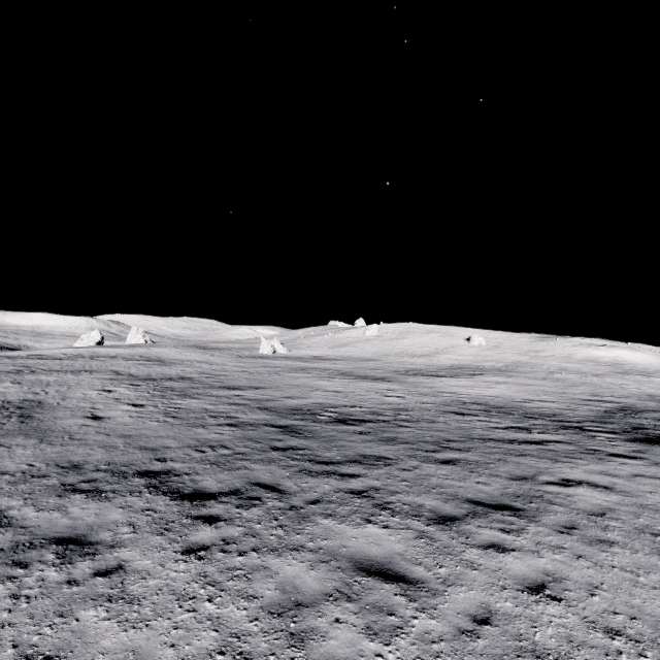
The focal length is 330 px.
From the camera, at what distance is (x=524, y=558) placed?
616 centimetres

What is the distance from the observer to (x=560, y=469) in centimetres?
1095

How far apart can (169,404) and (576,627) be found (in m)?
18.4

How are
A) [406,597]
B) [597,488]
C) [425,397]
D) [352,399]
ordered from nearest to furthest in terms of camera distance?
1. [406,597]
2. [597,488]
3. [352,399]
4. [425,397]

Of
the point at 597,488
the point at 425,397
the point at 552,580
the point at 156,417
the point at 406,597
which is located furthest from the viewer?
the point at 425,397

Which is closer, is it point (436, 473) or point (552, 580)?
point (552, 580)

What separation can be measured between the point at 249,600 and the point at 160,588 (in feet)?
4.58

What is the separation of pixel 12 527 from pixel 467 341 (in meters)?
75.5

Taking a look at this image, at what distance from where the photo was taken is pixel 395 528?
6965mm

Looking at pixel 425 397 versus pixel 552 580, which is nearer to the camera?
pixel 552 580

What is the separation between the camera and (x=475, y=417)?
18828 millimetres

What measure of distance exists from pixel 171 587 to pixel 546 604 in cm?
573

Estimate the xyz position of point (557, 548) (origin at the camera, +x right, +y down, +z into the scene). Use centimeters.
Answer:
(450, 432, 654)

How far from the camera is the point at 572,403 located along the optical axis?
25312 millimetres

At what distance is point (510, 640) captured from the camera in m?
4.39

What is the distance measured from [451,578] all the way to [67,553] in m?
6.58

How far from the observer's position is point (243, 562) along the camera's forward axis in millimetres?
5688

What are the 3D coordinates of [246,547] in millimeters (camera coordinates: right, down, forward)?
(-1538, 4021, 6113)

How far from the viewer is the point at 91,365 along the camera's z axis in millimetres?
33719

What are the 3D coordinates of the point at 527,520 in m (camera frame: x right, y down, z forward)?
(4.53, 4.36, 7.56)

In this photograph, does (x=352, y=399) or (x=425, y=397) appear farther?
(x=425, y=397)

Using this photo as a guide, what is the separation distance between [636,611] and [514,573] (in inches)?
64.2

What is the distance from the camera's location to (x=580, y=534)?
7059mm
